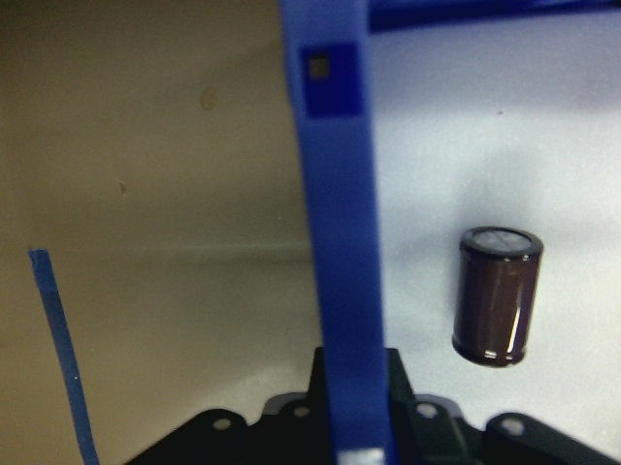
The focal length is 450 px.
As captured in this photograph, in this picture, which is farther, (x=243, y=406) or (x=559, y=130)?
(x=243, y=406)

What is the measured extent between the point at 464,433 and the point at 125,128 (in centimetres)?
18.0

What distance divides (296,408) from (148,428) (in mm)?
196

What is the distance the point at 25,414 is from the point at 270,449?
25.0cm

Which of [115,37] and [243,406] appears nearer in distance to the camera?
[115,37]

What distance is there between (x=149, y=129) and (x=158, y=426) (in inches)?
6.89

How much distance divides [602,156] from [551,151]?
0.021 meters

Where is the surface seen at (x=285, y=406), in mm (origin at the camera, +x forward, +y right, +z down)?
(116, -7, 45)

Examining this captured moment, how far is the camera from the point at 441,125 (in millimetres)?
183

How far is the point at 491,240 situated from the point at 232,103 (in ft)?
0.405

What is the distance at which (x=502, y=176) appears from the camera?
187mm

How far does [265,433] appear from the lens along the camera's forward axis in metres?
0.104

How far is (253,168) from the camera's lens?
199 millimetres

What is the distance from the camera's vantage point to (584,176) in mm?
186

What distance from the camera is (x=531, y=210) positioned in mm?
192

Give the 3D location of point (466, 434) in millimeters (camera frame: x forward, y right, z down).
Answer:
(103, 35, 46)

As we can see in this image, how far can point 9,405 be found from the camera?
0.271 metres

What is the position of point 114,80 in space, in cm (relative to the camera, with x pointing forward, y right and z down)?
(19.5, -8.7, -6.6)

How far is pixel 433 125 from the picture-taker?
183 millimetres

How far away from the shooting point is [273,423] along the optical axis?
0.355ft
